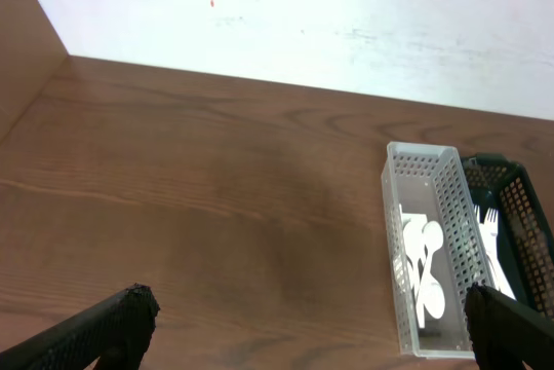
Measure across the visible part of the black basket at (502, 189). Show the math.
Real size: about 9.1 cm
Edge pixels: (498, 258), (552, 235)
Apparent size = sqrt((552 - 498)^2 + (258 - 235)^2) = 59 px
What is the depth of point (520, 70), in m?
0.683
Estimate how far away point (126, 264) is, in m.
0.519
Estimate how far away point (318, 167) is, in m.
0.652
